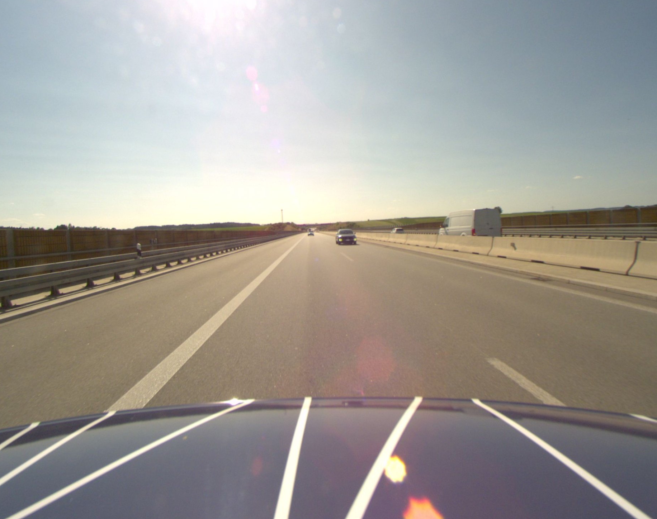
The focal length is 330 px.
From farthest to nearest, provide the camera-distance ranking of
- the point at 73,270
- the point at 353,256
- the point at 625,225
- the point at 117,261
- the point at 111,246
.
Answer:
the point at 625,225 → the point at 353,256 → the point at 111,246 → the point at 117,261 → the point at 73,270

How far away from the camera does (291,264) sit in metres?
15.9

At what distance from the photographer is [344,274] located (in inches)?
476

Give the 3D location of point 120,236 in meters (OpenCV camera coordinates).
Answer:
(-8.49, -0.92, 12.66)

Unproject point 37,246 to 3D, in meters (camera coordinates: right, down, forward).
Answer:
(-8.26, -0.36, 8.69)

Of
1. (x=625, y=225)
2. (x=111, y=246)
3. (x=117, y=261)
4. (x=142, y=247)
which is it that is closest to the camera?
(x=117, y=261)

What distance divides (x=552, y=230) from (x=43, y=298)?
119 ft

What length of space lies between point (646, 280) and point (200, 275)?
43.1 ft

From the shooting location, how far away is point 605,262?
8906 mm

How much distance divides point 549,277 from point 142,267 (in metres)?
13.2

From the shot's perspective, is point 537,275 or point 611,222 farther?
point 611,222

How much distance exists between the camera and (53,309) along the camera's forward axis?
7.08 metres

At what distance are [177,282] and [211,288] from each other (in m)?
2.24

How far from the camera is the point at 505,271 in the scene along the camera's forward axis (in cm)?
1116

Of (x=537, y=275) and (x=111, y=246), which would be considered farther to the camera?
(x=111, y=246)

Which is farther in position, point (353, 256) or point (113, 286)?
point (353, 256)

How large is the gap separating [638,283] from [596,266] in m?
1.27

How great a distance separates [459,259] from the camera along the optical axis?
48.7 feet

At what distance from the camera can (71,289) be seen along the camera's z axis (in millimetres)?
9635

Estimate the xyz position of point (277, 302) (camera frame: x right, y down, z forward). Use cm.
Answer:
(-123, 98, 761)

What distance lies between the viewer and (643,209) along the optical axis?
22958 millimetres

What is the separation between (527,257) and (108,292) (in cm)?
1345

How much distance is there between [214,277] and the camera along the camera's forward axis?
471 inches
